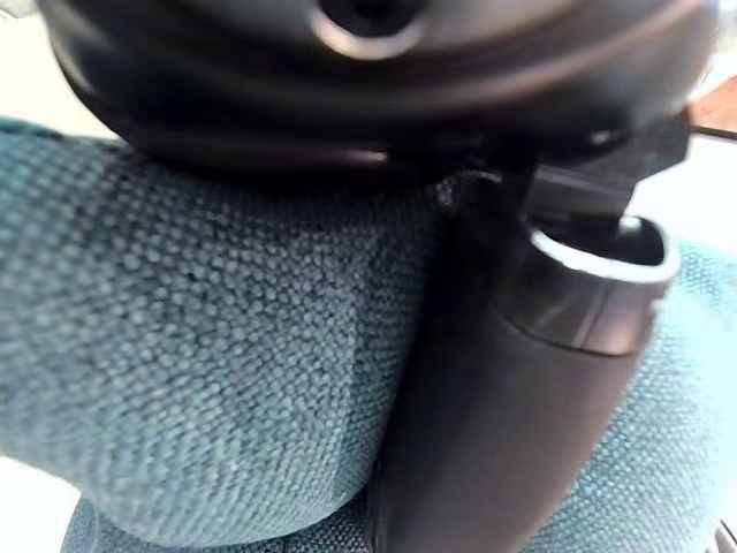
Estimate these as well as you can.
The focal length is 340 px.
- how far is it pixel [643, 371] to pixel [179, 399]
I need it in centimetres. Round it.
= 9
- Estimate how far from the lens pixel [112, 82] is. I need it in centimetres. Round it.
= 4
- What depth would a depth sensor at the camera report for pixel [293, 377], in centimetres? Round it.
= 5
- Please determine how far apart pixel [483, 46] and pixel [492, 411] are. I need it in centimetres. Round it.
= 5
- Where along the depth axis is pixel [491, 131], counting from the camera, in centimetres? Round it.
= 5
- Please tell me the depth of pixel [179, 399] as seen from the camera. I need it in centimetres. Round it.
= 5
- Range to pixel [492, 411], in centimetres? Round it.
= 5
